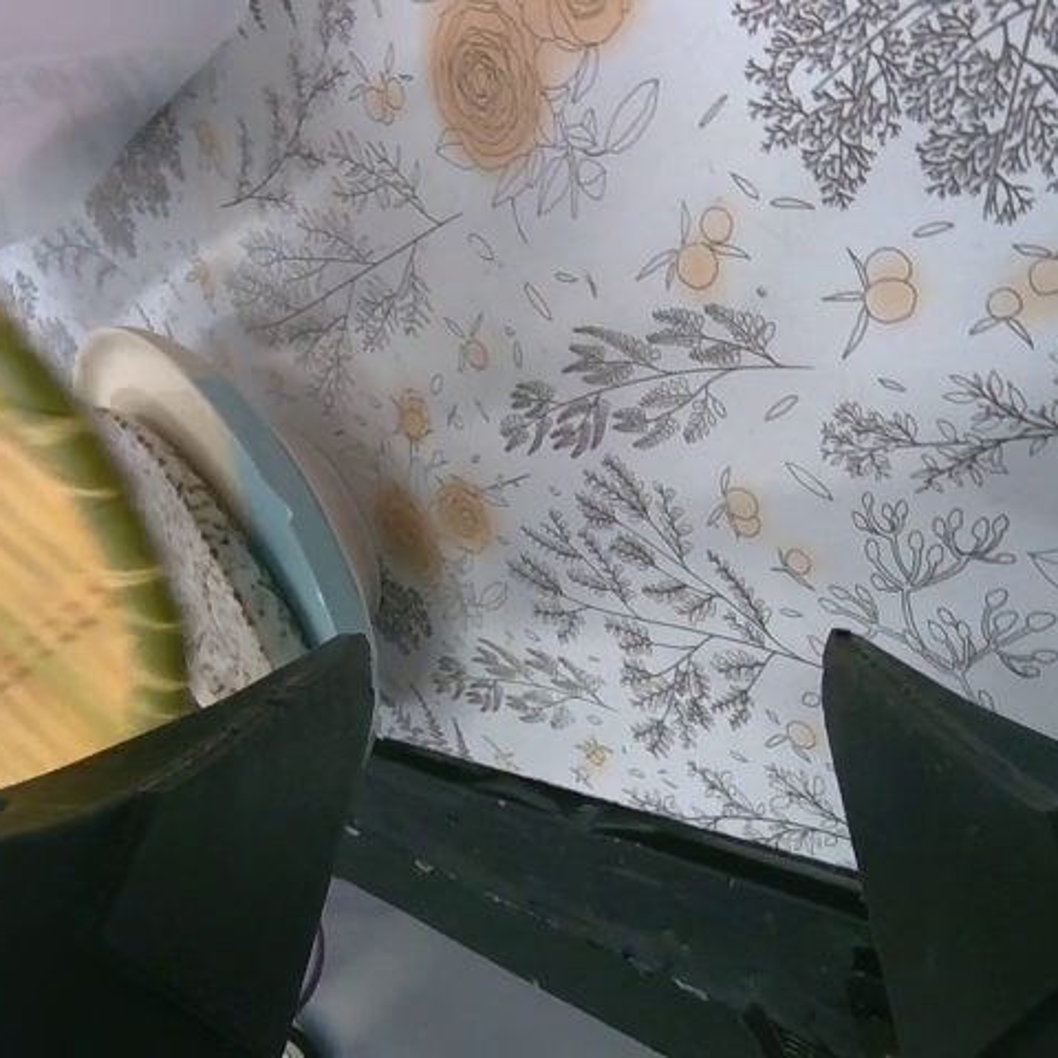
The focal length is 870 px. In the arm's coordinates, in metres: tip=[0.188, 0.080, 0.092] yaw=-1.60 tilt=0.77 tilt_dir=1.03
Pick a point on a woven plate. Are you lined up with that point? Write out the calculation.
Woven plate: pixel (38, 618)
Where the gripper would land if lowered straight down: (827, 487)
Gap right in the picture ≈ -0.048 m
Gap up in the picture ≈ 0.021 m, after correcting for the viewing angle (in raw pixels, the point is below the landing spot)
Picture right, in the arm's axes = (cos(yaw), sin(yaw)) = (cos(-1.60), sin(-1.60)) = (-0.029, -1.000)
Picture up, in the arm's axes = (-sin(yaw), cos(yaw)) = (1.000, -0.029)
Move = gap right × picture right + gap up × picture up = -0.048 × (-0.029, -1.000) + 0.021 × (1.000, -0.029) = (0.022, 0.047) m
Target = tip + move = (0.188, 0.080) + (0.022, 0.047) = (0.210, 0.127) m
Length of the move = √(0.022² + 0.047²) = 0.052 m
Lined up (within 0.02 m)? 0.052 ≥ 0.02, so no
